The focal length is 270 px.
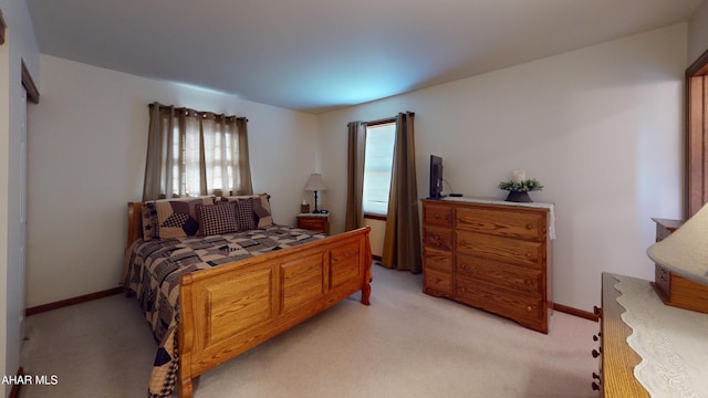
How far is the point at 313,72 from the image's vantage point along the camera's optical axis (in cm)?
301

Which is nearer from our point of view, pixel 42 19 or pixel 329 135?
pixel 42 19

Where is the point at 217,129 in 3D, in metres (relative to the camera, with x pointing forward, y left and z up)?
(3.73, 1.87, 0.95)

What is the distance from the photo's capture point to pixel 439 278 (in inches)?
114

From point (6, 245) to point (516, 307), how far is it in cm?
341

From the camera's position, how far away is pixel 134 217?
2988 mm

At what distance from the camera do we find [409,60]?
2707mm

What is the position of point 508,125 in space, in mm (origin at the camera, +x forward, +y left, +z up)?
(2932, -1662, 792)

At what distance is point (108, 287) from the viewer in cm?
302

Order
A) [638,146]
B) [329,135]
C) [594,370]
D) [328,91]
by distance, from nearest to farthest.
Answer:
[594,370]
[638,146]
[328,91]
[329,135]

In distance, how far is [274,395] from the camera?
1.65 meters

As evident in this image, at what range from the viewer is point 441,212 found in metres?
2.86

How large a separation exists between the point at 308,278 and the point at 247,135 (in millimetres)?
2679

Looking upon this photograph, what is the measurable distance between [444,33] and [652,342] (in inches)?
88.8

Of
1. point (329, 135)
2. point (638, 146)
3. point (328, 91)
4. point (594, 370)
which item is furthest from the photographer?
point (329, 135)

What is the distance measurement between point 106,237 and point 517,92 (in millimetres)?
4701

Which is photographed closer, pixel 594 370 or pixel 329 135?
pixel 594 370

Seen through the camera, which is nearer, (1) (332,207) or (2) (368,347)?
(2) (368,347)

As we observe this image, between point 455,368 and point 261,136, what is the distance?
3.89 m

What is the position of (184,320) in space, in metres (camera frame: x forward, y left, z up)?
(1.54, 0.96, -0.69)

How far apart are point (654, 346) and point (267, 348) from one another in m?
2.15

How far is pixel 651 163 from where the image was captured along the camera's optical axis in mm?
2225

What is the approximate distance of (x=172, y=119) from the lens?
329 cm
